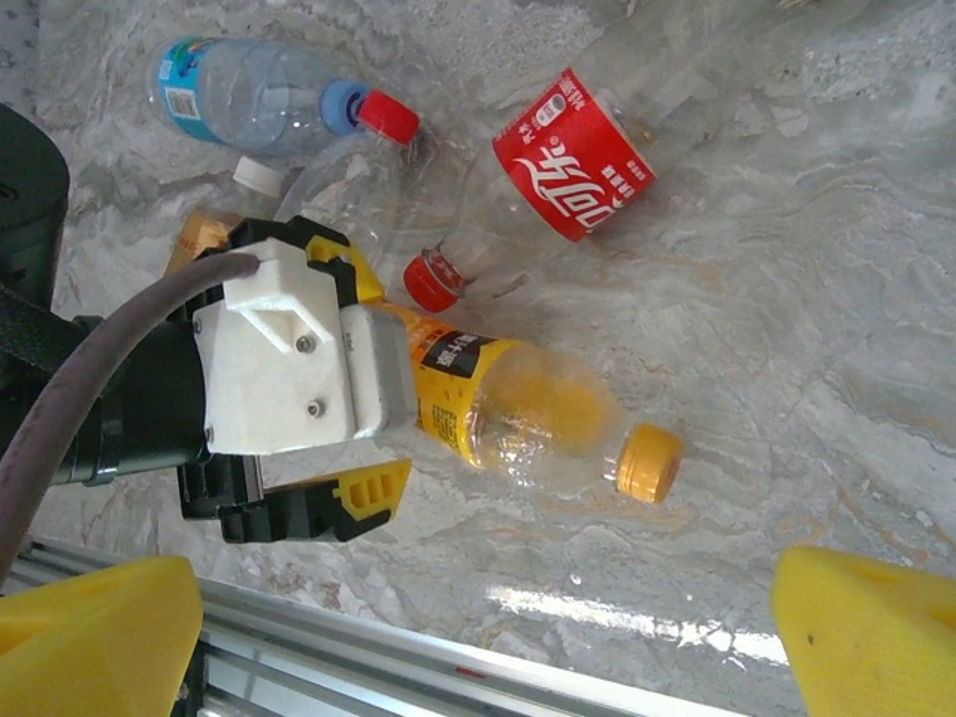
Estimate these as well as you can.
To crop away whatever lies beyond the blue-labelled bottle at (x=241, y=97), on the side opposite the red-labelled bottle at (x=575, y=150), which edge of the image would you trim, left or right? left
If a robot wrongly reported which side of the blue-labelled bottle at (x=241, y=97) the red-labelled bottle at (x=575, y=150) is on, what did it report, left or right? left
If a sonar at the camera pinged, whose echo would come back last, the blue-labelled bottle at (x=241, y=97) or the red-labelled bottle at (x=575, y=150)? the blue-labelled bottle
